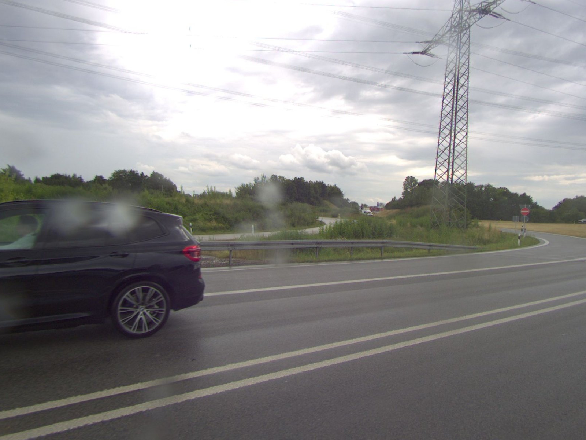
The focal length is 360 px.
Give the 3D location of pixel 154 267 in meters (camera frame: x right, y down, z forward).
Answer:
(-1.82, 0.59, 4.68)

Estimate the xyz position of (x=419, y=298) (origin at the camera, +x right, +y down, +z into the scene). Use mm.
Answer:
(2573, 1534, 7370)

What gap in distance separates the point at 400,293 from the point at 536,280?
5211 millimetres

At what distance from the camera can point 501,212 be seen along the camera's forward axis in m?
38.6

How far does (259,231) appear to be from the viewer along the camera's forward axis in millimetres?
5672

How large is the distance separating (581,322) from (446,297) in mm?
2212

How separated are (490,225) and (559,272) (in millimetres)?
30214

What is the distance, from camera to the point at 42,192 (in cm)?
3299

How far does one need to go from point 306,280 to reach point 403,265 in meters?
5.25

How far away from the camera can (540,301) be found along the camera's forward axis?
7.44 m

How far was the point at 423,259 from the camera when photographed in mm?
15094

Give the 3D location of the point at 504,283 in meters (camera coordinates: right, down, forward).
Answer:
(5.40, 1.56, 9.27)

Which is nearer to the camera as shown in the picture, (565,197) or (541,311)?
(541,311)

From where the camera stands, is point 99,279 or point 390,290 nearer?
point 99,279

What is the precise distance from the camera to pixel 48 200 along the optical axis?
1284 inches

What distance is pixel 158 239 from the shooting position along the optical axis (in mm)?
4958

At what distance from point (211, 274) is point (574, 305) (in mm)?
6836

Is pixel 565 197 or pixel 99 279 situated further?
pixel 565 197

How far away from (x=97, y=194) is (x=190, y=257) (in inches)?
1392

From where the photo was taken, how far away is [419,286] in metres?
8.56

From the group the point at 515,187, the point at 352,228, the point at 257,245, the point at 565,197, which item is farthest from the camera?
the point at 515,187

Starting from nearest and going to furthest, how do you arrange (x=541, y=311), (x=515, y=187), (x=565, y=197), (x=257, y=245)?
(x=257, y=245) < (x=541, y=311) < (x=565, y=197) < (x=515, y=187)

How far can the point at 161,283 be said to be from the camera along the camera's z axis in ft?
14.7
